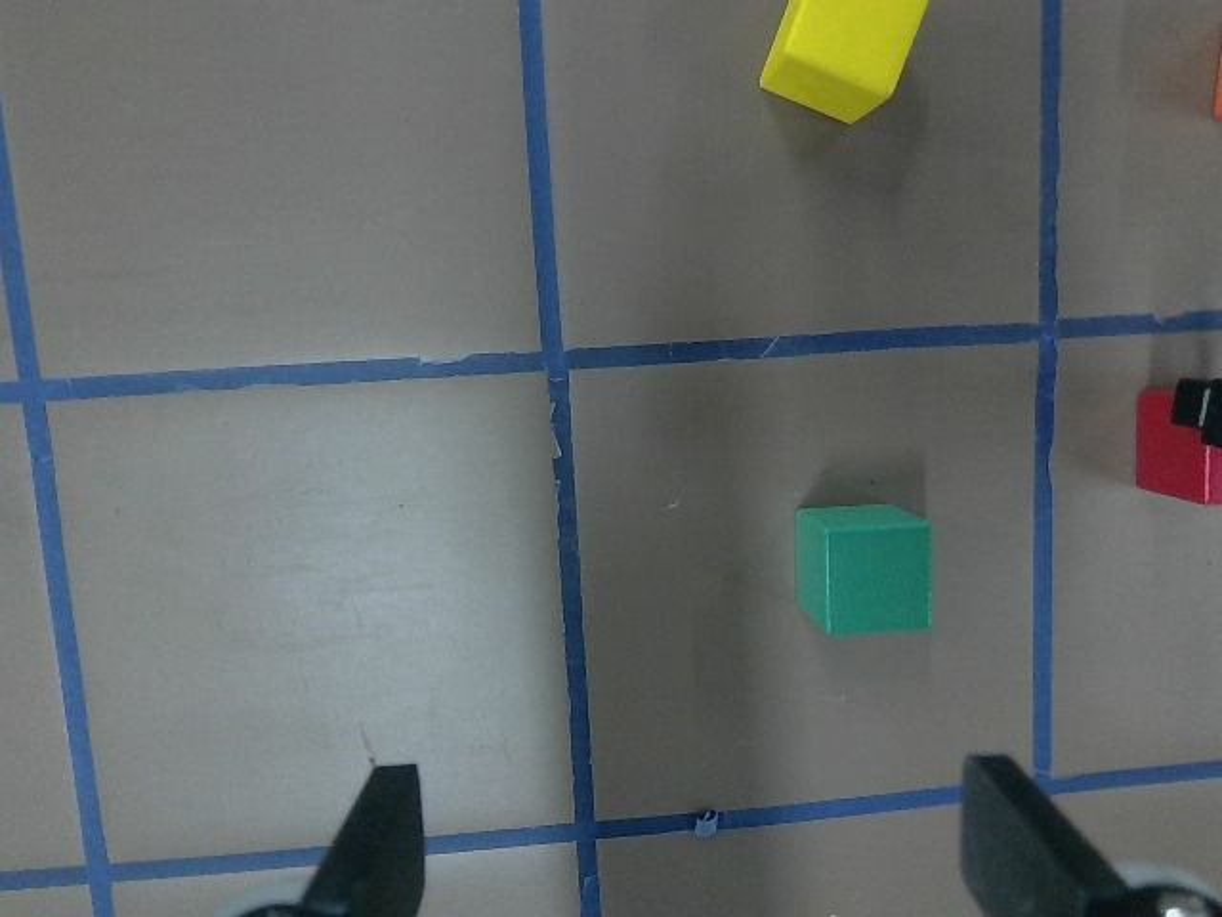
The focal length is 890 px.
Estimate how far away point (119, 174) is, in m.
0.394
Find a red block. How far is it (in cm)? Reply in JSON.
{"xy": [1177, 467], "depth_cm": 41.8}
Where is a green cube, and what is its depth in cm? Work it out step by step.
Pixel: (863, 554)
Edge pixels: (797, 569), (930, 569)
Apparent size = 930 - 797 = 133 px
True size: about 6.2 cm
Distance from the camera = focal length * true size / apparent size = 890 * 6.2 / 133 = 41.5 cm
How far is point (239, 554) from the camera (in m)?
0.421
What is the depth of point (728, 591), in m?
0.441
